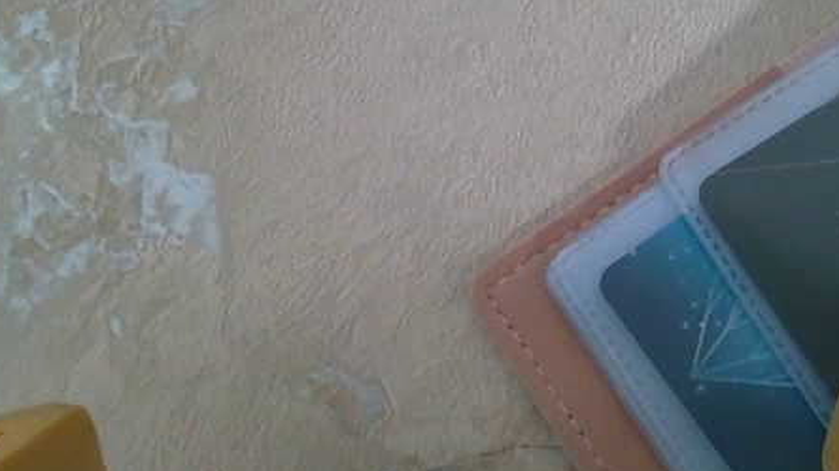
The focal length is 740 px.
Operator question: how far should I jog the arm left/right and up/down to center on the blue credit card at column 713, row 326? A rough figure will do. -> right 35 millimeters, then up 8 millimeters
